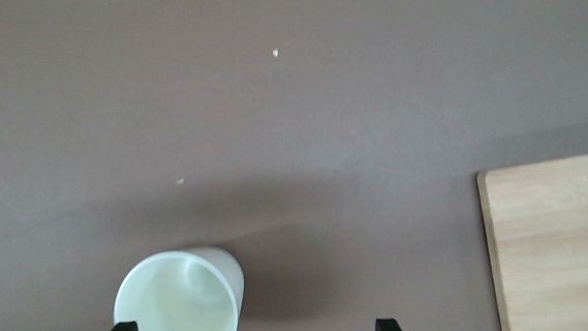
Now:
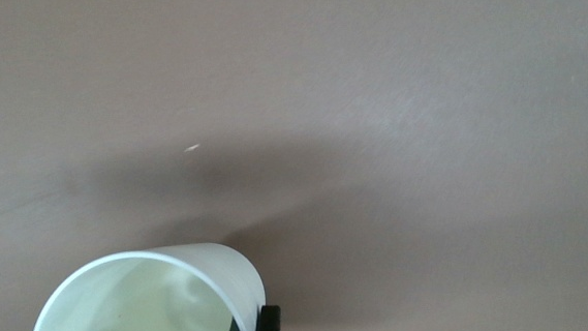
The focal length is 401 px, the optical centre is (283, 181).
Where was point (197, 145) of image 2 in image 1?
[189, 182]
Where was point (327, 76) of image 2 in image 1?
[277, 135]
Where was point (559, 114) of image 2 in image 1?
[433, 160]
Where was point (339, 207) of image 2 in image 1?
[286, 225]
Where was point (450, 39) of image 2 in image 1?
[358, 111]
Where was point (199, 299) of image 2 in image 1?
[189, 289]
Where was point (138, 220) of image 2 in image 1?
[147, 235]
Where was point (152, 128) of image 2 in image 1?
[158, 170]
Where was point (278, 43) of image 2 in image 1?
[244, 114]
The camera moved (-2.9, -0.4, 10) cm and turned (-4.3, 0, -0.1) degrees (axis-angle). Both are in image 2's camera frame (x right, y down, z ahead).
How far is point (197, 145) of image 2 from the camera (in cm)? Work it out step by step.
Same point in image 1: (189, 182)
Lens distortion: small
Without the rotation = (189, 182) rotated by (4.3, 0, 0.1) degrees = (189, 152)
Disparity in x = 189 - 197 = -8 px, too small to triangulate
Depth ≈ 22.5 cm
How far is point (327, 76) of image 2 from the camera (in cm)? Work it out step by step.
Same point in image 1: (277, 135)
Lens distortion: small
Without the rotation = (277, 135) rotated by (4.3, 0, 0.1) degrees = (277, 104)
Disparity in x = 277 - 327 = -50 px
Pixels from centre = 277 - 283 = -6 px
Depth = (focal length * move right - pixels from centre * move ahead) / disparity = (401 * (-2.9) - (-6) * 10) / (-50) = (-1162.9 - (-60)) / (-50) = -1102.9 / (-50) = 22.1 cm
